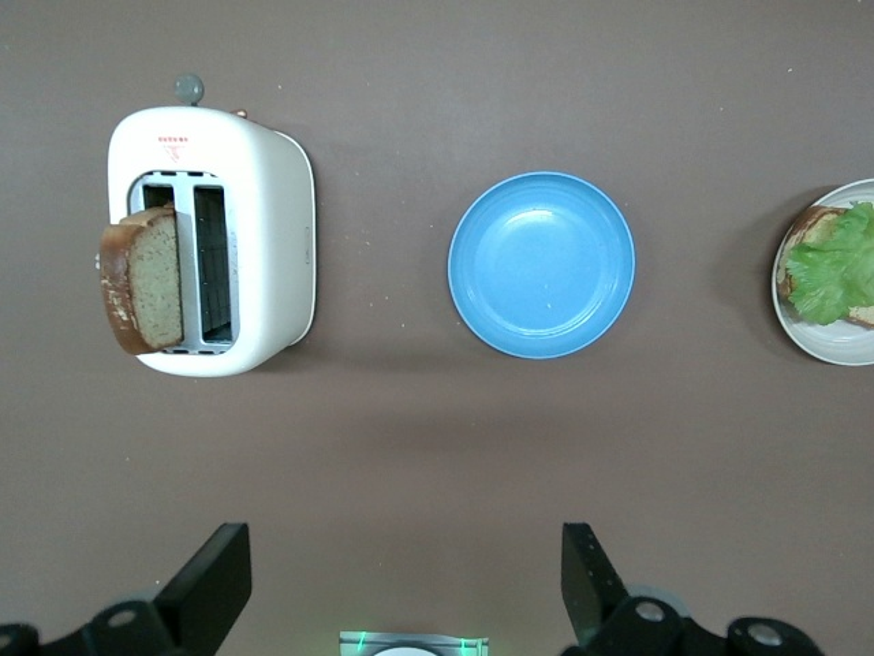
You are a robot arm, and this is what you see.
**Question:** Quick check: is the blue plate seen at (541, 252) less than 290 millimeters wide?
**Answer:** Yes.

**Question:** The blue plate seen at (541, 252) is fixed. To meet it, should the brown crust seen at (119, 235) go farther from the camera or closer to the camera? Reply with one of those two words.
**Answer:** farther

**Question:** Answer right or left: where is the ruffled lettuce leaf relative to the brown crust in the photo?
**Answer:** right

